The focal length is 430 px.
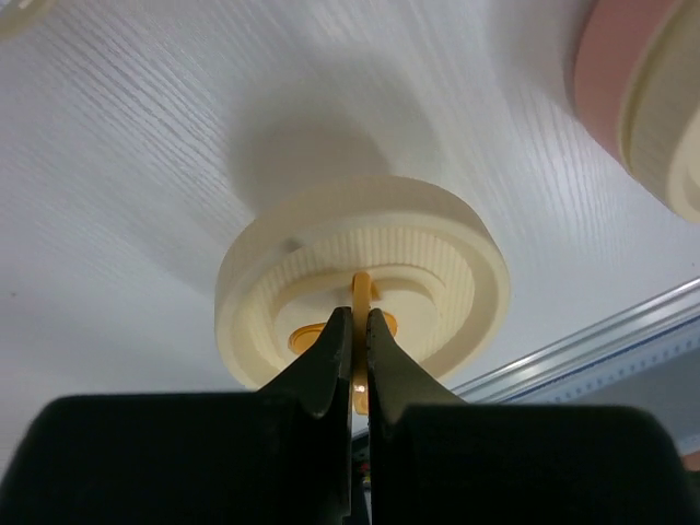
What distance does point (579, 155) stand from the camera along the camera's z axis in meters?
0.223

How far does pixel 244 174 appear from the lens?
0.633 ft

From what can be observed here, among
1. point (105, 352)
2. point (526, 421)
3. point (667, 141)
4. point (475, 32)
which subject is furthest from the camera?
point (105, 352)

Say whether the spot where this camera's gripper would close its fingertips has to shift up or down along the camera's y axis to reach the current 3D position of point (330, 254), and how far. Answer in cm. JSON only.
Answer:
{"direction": "up", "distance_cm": 2.2}

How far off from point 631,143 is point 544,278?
0.486ft

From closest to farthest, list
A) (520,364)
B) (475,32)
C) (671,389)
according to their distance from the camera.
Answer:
(475,32) → (520,364) → (671,389)

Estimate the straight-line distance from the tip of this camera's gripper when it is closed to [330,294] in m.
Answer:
0.013

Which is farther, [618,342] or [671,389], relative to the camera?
[671,389]

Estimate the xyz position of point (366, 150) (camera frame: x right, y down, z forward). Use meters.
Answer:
(0.005, -0.052, 0.197)

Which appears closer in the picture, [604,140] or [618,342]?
[604,140]

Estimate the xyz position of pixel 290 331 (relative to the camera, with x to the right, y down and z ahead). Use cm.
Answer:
(-2.5, 2.6, 16.3)

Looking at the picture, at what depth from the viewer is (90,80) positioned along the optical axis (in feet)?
0.503

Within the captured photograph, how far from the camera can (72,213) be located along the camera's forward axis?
0.190 m

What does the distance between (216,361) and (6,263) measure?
132 mm

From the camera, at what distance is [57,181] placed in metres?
0.178

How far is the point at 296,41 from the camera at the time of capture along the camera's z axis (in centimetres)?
15.8

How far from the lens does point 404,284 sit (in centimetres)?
15.3

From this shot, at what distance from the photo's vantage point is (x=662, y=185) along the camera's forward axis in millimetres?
156

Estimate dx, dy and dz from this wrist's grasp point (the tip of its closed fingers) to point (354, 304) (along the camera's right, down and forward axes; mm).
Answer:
(-1, -6, -12)

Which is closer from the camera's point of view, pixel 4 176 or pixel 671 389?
pixel 4 176

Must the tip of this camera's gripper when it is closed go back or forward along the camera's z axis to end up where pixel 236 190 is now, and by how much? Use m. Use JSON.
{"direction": "forward", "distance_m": 0.049}

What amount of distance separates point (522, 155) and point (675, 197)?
0.073 meters

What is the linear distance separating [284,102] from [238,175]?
0.040 m

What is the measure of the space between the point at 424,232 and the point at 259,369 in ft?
0.285

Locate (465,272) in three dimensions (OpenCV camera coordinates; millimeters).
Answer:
(41, 4, 160)

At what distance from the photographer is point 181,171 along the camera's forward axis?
0.186 metres

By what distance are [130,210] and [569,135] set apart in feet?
0.704
